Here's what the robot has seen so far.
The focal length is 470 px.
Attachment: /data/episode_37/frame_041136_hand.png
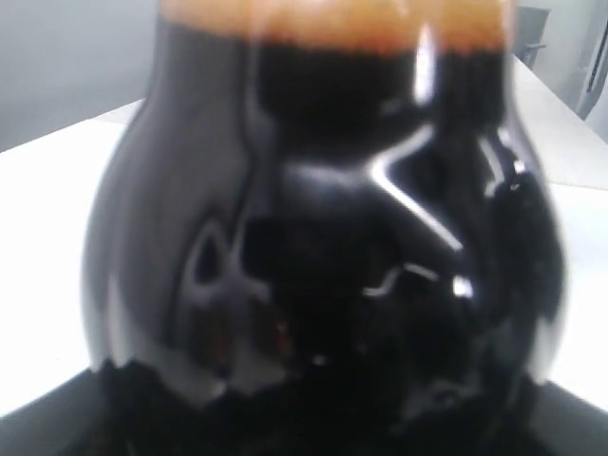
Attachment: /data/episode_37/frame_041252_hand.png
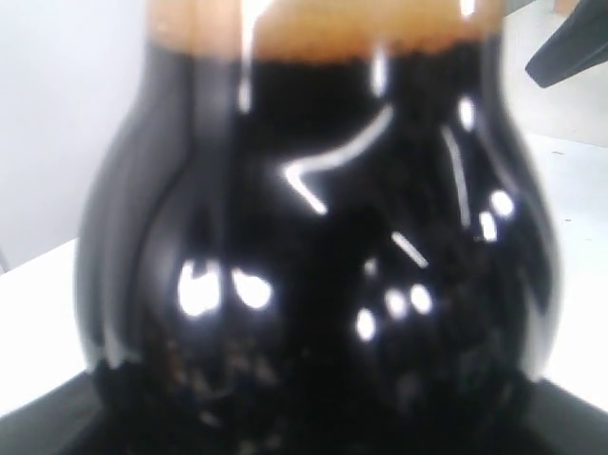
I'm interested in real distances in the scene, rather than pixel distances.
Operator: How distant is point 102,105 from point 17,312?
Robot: approximately 469 millimetres
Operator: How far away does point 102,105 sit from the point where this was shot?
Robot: approximately 797 millimetres
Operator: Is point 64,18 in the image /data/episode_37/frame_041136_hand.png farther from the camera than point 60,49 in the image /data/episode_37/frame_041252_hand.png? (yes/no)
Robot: yes
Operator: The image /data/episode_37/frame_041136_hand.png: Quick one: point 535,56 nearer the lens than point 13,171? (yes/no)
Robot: no
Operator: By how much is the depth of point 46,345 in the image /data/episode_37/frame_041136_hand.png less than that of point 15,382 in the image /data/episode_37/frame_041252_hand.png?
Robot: 95 millimetres
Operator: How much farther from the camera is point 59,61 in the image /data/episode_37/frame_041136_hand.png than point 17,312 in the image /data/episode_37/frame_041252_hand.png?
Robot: 540 millimetres
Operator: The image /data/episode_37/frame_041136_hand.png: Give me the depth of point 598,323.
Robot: approximately 289 millimetres
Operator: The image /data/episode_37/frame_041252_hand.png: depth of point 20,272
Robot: approximately 473 millimetres
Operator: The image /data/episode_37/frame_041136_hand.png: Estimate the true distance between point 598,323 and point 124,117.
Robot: approximately 565 millimetres
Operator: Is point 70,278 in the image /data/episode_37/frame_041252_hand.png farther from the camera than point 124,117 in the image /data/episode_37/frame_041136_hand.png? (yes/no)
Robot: no
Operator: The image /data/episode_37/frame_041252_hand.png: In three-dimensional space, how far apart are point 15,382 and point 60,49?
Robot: approximately 524 millimetres
